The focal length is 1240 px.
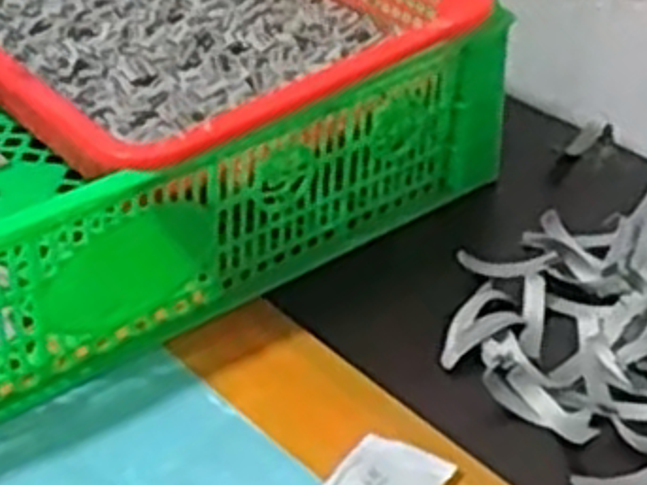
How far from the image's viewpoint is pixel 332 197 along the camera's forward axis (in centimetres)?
61.7

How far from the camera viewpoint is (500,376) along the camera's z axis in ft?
1.79

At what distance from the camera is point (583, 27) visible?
716mm

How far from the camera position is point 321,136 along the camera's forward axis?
58.8 centimetres

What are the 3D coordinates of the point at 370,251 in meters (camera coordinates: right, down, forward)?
(0.024, 0.005, 0.645)

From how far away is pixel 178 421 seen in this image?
527 mm

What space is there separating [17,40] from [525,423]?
13.86 inches

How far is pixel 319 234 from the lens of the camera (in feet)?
2.04

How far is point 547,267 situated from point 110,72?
26.0 centimetres

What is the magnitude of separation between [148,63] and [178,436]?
24.7 centimetres

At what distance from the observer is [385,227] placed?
0.65m

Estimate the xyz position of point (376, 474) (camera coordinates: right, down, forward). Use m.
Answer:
(0.020, 0.092, 0.500)

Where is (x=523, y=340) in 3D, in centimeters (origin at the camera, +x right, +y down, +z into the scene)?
(9.1, 4.4, 57.7)

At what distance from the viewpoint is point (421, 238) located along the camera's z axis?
655mm

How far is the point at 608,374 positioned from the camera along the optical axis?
55.7 centimetres
